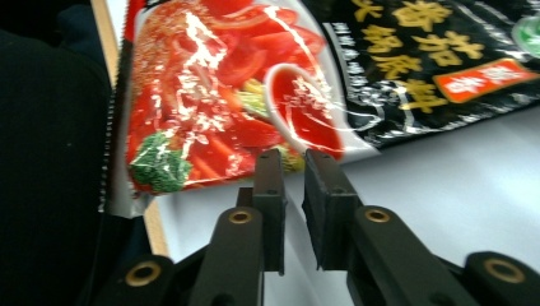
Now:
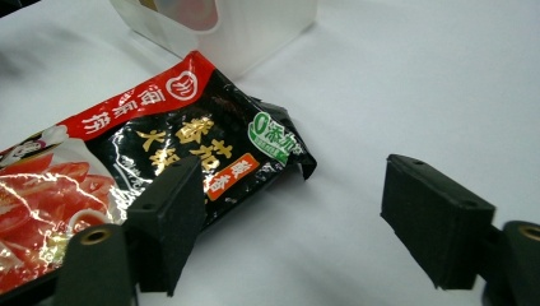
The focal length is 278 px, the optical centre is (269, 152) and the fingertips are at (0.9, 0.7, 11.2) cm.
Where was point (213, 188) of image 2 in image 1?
[452, 88]
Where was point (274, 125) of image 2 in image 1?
out of view
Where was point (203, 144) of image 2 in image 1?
[434, 34]
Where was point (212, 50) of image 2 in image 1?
out of view
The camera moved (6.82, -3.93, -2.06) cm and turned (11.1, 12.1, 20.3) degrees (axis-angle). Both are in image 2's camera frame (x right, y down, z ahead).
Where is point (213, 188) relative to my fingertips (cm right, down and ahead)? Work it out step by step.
Same point in image 1: (452, 88)
Lens distortion: small
Corrected for the turn = (452, 88) rotated by (-11.1, -12.1, -20.3) degrees = (353, 104)
Disparity in x = 353 - 213 = 140 px
Pixels from centre = 353 - 269 = 84 px
Depth = (focal length · move right - pixels from centre · move ahead) / disparity = (278 · 6.82 - 84 · (-2.06)) / 140 = (1895.96 - (-173.04)) / 140 = 2069 / 140 = 14.8 cm
Right of the camera = (x - centre x) · depth / focal length = (213 - 269) · 14.8 / 278 = -3.0 cm
Down from the camera = (y - centre y) · depth / focal length = (188 - 152) · 14.8 / 278 = 1.9 cm
Offset = (right, down, depth) - fingertips = (-3.0, 1.9, 14.8) - (0.9, 0.7, 11.2) = (-3.9, 1.2, 3.6) cm
Between the fingers? no
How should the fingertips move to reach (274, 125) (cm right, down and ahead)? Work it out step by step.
Same point in image 1: out of view, so can't triangulate
Depth by eye ≈ 16.1 cm
Right of the camera = (x - centre x) · depth / focal length = (274 - 269) · 16.1 / 278 = 0.3 cm
Down from the camera = (y - centre y) · depth / focal length = (125 - 152) · 16.1 / 278 = -1.6 cm
Offset = (right, down, depth) - fingertips = (0.3, -1.6, 16.1) - (0.9, 0.7, 11.2) = (-0.6, -2.3, 4.9) cm
Between the fingers? no
